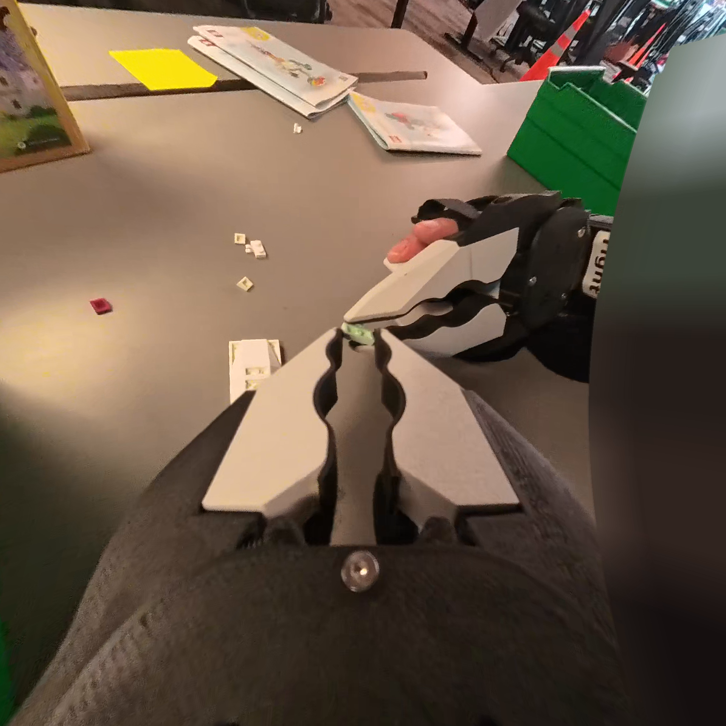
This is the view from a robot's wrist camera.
<question>Range to the spot at pixel column 287, row 600?
(a) 1.8 in
(b) 1.1 in
(c) 3.0 in</question>
<answer>a</answer>
<question>Range to the spot at pixel column 280, row 342?
(a) 8.6 in
(b) 15.9 in</question>
<answer>a</answer>
<question>Range to the spot at pixel column 73, row 674?
(a) 2.7 in
(b) 1.7 in</question>
<answer>b</answer>
<question>Range to the spot at pixel column 46, row 169?
(a) 25.8 in
(b) 9.1 in
(c) 43.4 in
(d) 15.4 in</question>
<answer>b</answer>
<question>Range to the spot at pixel column 262, row 231?
(a) 10.4 in
(b) 6.0 in</question>
<answer>a</answer>
<question>Range to the spot at pixel column 70, row 566?
(a) 5.4 in
(b) 21.9 in
(c) 10.8 in</question>
<answer>a</answer>
<question>How far away from the viewer does the spot at pixel column 189, row 333 sit?
(a) 5.0 in
(b) 3.1 in
(c) 8.0 in</question>
<answer>c</answer>
